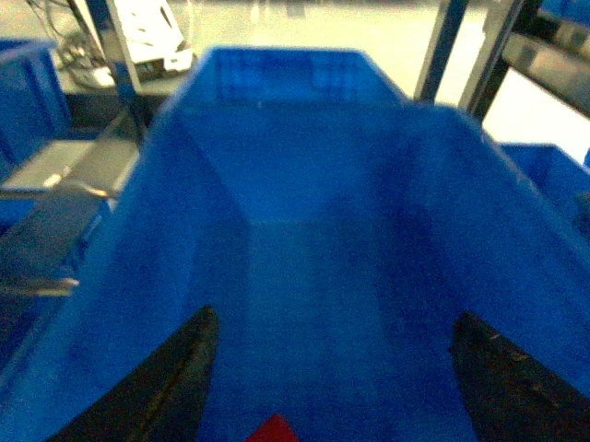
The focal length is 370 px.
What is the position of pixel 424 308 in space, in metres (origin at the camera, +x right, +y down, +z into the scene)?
(0.139, 0.087, 0.413)

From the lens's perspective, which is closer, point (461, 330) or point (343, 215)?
point (461, 330)

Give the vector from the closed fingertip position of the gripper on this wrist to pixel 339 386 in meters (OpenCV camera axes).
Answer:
(0.029, 0.125, 0.248)

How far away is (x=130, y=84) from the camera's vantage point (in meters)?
0.78

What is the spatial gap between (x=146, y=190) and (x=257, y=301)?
178mm

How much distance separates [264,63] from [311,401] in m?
0.70

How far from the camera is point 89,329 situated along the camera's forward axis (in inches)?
8.02

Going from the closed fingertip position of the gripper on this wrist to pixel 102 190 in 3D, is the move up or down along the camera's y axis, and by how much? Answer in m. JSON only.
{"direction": "up", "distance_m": 0.093}

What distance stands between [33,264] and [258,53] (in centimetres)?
58.4

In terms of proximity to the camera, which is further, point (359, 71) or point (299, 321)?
point (359, 71)

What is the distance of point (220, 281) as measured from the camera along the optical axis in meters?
0.43

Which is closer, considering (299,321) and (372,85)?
(299,321)

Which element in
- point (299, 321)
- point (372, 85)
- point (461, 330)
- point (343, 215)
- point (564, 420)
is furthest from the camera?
point (372, 85)

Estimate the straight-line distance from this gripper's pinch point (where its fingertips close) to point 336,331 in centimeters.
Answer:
30.4

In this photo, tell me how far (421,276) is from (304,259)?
0.14 metres

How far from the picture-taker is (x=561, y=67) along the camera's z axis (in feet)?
1.98

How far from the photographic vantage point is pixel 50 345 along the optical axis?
0.612ft

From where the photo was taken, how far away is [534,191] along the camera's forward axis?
29.7cm

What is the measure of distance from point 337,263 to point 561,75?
50.5 cm

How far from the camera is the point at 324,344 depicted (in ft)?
1.25

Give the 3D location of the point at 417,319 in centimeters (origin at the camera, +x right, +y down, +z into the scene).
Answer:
(12.8, 9.8, 40.3)

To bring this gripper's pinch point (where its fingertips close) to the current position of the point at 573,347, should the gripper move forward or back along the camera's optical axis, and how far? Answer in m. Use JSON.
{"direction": "forward", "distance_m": 0.144}

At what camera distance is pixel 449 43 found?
2.497 feet

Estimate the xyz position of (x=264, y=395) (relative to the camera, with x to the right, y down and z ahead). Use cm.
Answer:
(-3.3, 15.2, 34.0)

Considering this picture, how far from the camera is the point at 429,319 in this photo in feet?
1.32

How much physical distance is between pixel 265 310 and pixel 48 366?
24.3 centimetres

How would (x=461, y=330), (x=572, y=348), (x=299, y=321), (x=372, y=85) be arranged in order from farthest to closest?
(x=372, y=85) → (x=299, y=321) → (x=572, y=348) → (x=461, y=330)
